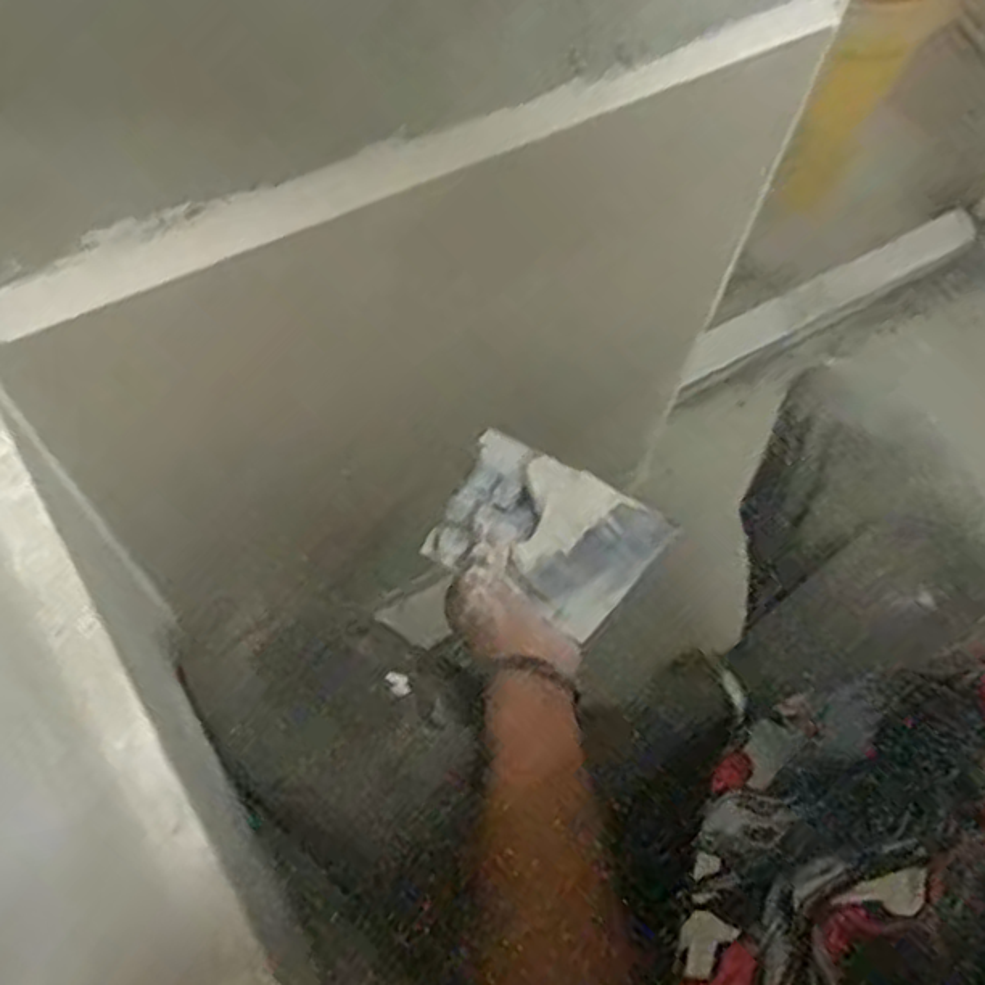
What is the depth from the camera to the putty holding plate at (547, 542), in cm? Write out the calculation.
Opposite edges: (459, 488), (634, 585)
True size across the view ≈ 12.6 cm
Size in pixels = √((634 − 459)² + (585 − 488)²) = 200 px
Focal length ≈ 1000 px
Depth = focal length × true size / size in pixels = 1000 × 12.6 / 200 = 63.0 cm
